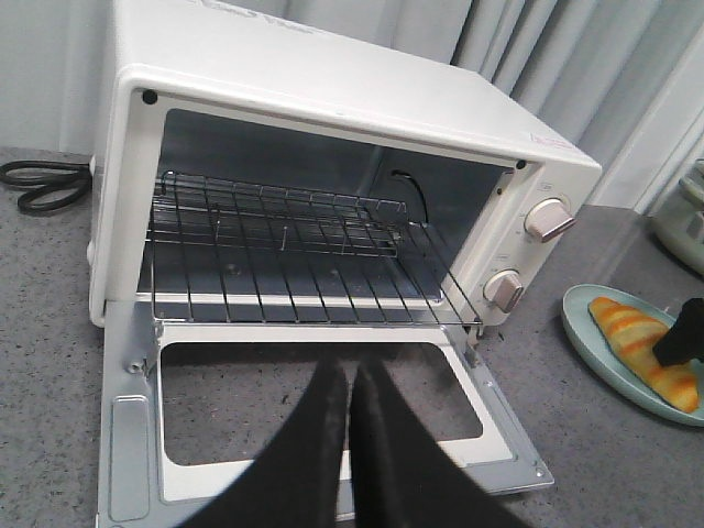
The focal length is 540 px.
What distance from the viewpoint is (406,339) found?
0.450 m

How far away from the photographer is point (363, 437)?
0.089 metres

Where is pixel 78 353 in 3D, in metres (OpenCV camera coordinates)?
(-0.187, 0.078, 0.370)

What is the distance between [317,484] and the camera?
2.59 inches

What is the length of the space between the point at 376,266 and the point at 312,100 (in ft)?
0.843

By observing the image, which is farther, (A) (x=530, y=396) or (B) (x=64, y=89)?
(B) (x=64, y=89)

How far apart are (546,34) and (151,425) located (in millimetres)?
693

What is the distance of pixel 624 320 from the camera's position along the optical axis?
1.948 feet

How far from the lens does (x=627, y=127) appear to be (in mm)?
910

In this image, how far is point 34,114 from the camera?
1.766 ft

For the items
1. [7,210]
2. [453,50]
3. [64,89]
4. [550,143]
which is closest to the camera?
[550,143]

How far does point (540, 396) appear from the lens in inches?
18.87

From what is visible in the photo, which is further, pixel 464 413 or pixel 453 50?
pixel 453 50

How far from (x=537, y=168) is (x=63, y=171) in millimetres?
435

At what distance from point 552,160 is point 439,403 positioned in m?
0.210

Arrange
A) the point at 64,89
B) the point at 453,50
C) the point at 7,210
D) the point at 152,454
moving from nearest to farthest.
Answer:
the point at 152,454
the point at 7,210
the point at 64,89
the point at 453,50

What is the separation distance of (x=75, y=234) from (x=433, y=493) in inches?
18.66

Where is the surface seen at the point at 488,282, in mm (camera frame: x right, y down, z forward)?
(119, 37, 474)

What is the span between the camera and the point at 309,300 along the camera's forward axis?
43.0 centimetres

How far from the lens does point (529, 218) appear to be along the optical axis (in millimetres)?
436

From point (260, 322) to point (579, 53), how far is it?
0.645 metres

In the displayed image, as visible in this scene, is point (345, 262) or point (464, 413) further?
point (345, 262)

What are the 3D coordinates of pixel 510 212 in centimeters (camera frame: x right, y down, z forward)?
(12.8, -2.2, 43.8)
